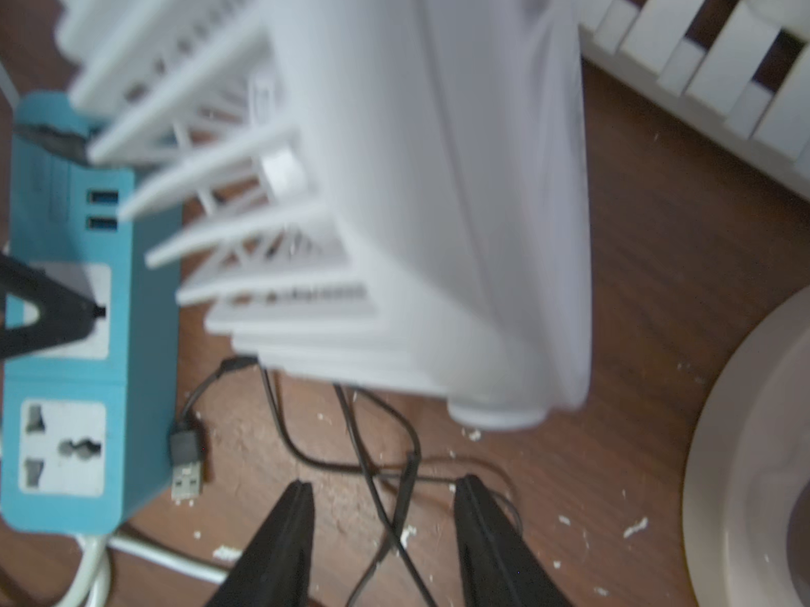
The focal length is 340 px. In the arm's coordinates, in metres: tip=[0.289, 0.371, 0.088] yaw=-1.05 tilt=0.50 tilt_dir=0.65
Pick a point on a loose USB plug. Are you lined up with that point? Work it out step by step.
Loose USB plug: at (187, 455)
Going straight down, the gripper lands at: (384, 423)
Error right in the image: about -0.091 m
Error up in the image: about -0.014 m
Image right, in the arm's axes = (cos(yaw), sin(yaw)) = (cos(-1.05), sin(-1.05)) = (0.498, -0.867)
Image up, in the arm's axes = (-sin(yaw), cos(yaw)) = (0.867, 0.498)
Move = error right * image right + error up * image up = -0.091 * (0.498, -0.867) + (-0.014) * (0.867, 0.498) = (-0.057, 0.072) m
Target = tip + move = (0.289, 0.371) + (-0.057, 0.072) = (0.232, 0.443) m
Distance to move = sqrt((-0.057)^2 + 0.072^2) = 0.092 m
Lined up (within 0.02 m)? 0.092 >= 0.02, so no
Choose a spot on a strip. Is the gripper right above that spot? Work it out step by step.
Strip: at (78, 365)
Going straight down, the gripper lands at: (384, 423)
Error right in the image: about -0.118 m
Error up in the image: about 0.028 m
Image right, in the arm's axes = (cos(yaw), sin(yaw)) = (cos(-1.05), sin(-1.05)) = (0.498, -0.867)
Image up, in the arm's axes = (-sin(yaw), cos(yaw)) = (0.867, 0.498)
Move = error right * image right + error up * image up = -0.118 * (0.498, -0.867) + 0.028 * (0.867, 0.498) = (-0.034, 0.116) m
Target = tip + move = (0.289, 0.371) + (-0.034, 0.116) = (0.255, 0.487) m
Distance to move = sqrt((-0.034)^2 + 0.116^2) = 0.121 m
Lined up (within 0.02 m)? 0.121 >= 0.02, so no
